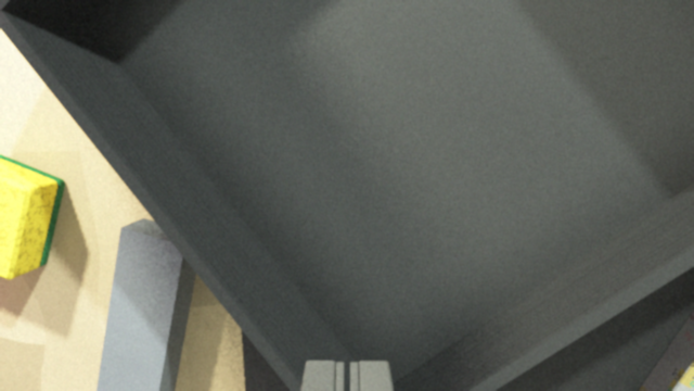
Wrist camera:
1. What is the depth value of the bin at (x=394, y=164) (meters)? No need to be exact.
In this image, the depth of the bin at (x=394, y=164) is roughly 0.31 m.
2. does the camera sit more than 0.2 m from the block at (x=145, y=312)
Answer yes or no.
yes
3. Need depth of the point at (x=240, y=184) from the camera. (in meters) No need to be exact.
The z-distance from the camera to the point at (x=240, y=184) is 0.33 m.
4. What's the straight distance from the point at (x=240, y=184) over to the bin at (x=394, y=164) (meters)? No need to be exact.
The bin at (x=394, y=164) lies at a distance from the point at (x=240, y=184) of about 0.09 m.
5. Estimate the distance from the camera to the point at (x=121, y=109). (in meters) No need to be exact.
Relative to the camera, the point at (x=121, y=109) sits at a depth of 0.30 m.
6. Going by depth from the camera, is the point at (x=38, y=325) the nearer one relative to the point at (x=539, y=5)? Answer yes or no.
no
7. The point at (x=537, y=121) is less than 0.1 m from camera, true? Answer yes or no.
no
